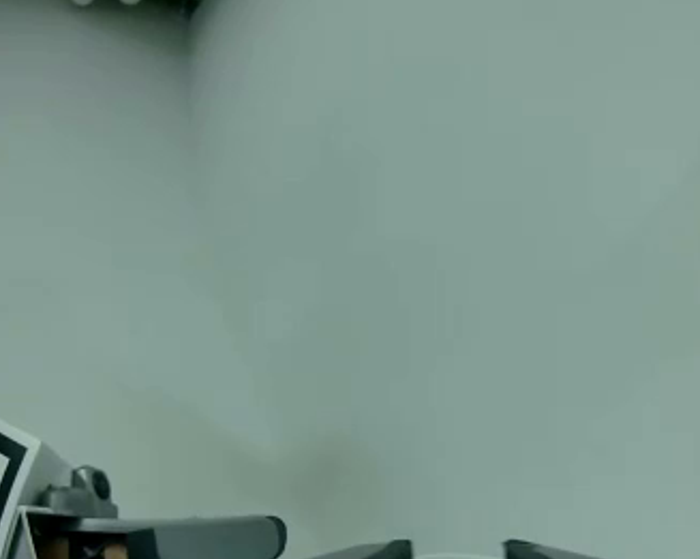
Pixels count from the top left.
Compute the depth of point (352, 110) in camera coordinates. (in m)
0.593 m
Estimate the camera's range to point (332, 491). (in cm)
62.0 cm
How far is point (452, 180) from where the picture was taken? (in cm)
45.2 cm
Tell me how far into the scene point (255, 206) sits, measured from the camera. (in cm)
78.5 cm
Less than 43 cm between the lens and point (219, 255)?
No
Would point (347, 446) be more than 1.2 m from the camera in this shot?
No
